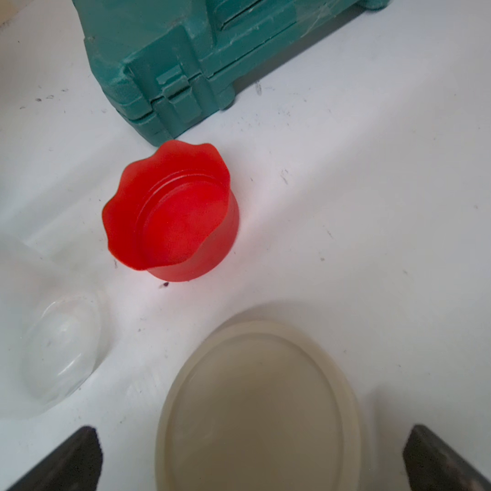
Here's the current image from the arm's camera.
From the camera's view, does putting your hand on the left side of the beige lid located at column 258, row 439 and pushing move the beige lid located at column 258, row 439 toward the red lid located at column 169, row 216?
Answer:
No
Does the beige lid located at column 258, row 439 fail to be nearer the lens than the red lid located at column 169, row 216?
Answer:
No
Tearing strips off a print of this image starting at its bottom, which of the red lid located at column 169, row 216 or the beige lid located at column 258, row 439 is torn away first?
Answer:
The beige lid
If you moved straight from the lens to each object at the same pace, which trip, to the red lid located at column 169, row 216 or the beige lid located at column 258, row 439, would be quicker?
Answer:
The beige lid
For a loop over y counting down from height-1 in top-left-origin pixel coordinates, which is reached first, the red lid located at column 169, row 216 or the beige lid located at column 258, row 439?
Answer:
The beige lid
If one person said the beige lid located at column 258, row 439 is left of the red lid located at column 169, row 216 and another said the red lid located at column 169, row 216 is left of the beige lid located at column 258, row 439, which claim would be right, the first claim or the second claim?
Answer:
The second claim
